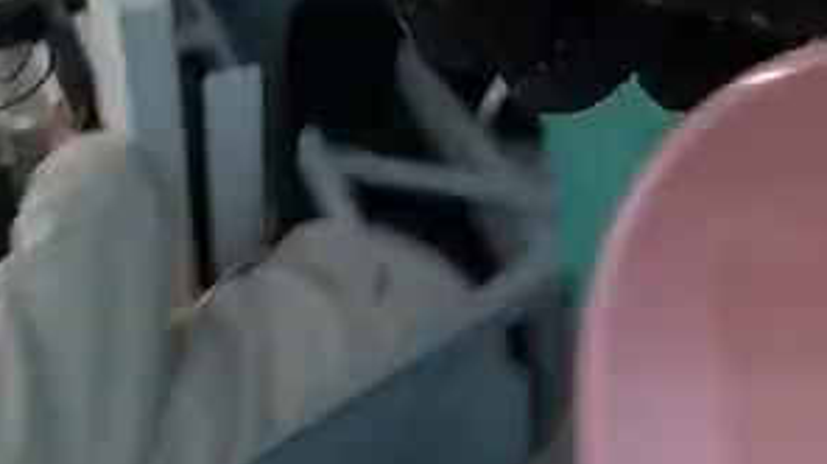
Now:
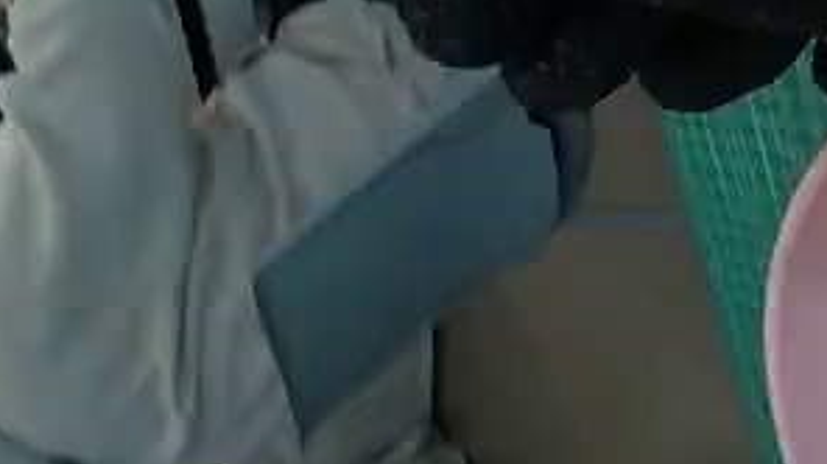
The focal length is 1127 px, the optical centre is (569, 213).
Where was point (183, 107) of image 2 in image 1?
[172, 306]
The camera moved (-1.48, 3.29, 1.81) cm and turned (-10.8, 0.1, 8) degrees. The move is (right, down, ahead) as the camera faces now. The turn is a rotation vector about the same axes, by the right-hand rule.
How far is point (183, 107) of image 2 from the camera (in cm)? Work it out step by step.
Same point in image 1: (172, 306)
Lens distortion: small
Corrected for the turn = (172, 306) rotated by (10.8, -0.1, -8) degrees = (173, 148)
Disparity in y = 148 − 107 = 41 px
Pixels from centre = 148 − 213 = -65 px
Depth = (focal length × move down − pixels from centre × move ahead) ÷ disparity = (1127 × 3.29 − (-65) × 1.81) ÷ 41 = (3707.83 − (-117.65)) ÷ 41 = 3825.48 ÷ 41 = 93.3 cm
